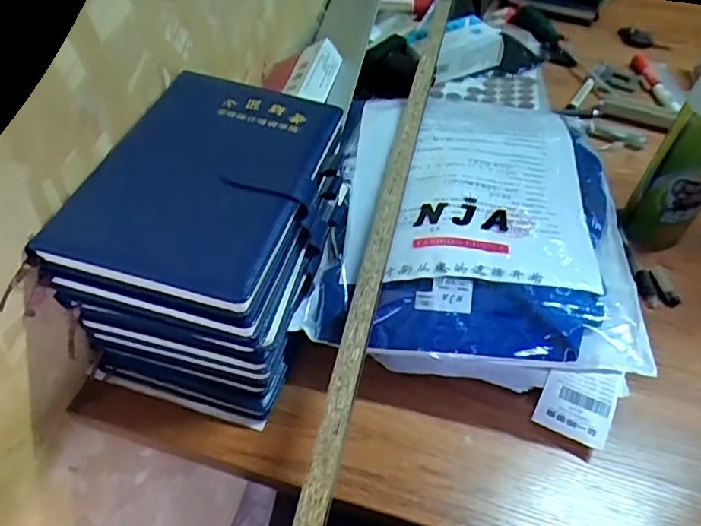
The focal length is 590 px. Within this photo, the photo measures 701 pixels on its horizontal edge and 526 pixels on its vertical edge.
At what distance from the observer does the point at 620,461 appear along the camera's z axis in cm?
45.5

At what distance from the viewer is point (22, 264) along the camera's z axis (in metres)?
0.36

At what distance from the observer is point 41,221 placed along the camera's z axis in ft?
1.21

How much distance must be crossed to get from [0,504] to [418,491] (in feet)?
0.96

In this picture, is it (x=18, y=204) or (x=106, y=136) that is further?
(x=106, y=136)

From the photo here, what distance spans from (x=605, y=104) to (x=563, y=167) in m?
0.29

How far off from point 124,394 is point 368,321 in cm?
20.5

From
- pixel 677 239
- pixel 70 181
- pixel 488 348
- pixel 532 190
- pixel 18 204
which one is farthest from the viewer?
pixel 677 239

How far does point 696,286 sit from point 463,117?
28.7cm

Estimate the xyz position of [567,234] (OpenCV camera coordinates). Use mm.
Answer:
(178, -23, 481)

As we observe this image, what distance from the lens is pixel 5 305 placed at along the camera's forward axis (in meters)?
0.36

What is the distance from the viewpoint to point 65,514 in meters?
0.50

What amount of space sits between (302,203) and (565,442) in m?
0.28

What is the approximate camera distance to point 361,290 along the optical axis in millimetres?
454

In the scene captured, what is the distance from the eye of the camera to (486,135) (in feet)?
1.87

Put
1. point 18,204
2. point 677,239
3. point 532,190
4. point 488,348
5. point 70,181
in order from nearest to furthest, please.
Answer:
point 18,204, point 70,181, point 488,348, point 532,190, point 677,239

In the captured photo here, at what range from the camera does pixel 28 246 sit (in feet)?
1.19

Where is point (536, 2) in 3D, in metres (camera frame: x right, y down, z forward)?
(0.252, -0.353, 0.797)

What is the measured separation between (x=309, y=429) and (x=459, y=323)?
143 millimetres

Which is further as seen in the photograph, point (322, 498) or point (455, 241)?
point (455, 241)

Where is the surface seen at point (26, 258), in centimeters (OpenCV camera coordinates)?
(-20.1, -0.3, 36.4)

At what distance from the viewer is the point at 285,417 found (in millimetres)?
467
